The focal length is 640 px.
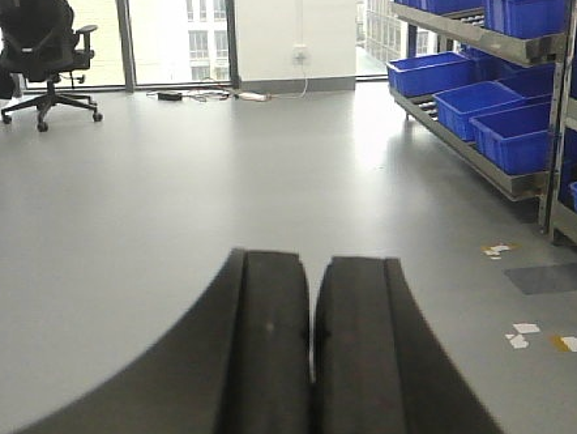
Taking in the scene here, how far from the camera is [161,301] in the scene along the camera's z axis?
2048 mm

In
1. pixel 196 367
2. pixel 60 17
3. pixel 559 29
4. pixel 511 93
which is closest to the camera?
pixel 196 367

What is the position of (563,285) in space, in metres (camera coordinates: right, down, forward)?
(0.877, 0.216, 2.085)

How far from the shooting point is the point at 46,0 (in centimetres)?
369.7

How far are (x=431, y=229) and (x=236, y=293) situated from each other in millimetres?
2448

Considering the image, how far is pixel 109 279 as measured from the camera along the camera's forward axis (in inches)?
85.70

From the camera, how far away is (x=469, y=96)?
10.148ft

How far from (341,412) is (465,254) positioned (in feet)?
7.553

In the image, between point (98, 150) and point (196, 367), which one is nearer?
point (196, 367)

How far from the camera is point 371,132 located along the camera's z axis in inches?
144.20

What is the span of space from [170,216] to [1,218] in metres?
0.678

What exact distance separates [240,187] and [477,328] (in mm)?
1363

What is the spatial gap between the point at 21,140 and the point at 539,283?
286.6 cm

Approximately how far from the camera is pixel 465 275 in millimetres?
2153

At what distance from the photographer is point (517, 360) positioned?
1742 mm

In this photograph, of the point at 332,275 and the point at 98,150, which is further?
the point at 98,150

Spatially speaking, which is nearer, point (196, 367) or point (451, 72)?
point (196, 367)

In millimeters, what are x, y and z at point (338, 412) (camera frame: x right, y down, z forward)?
(6, 22, 76)

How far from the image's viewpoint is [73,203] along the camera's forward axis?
2.794m

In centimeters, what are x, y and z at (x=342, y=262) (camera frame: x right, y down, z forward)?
(0.8, 0.7, 10.1)

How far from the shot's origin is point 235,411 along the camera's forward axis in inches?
2.97

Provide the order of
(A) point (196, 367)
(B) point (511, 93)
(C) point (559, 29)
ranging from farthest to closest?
(B) point (511, 93)
(C) point (559, 29)
(A) point (196, 367)

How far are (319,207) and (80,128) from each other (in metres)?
1.850
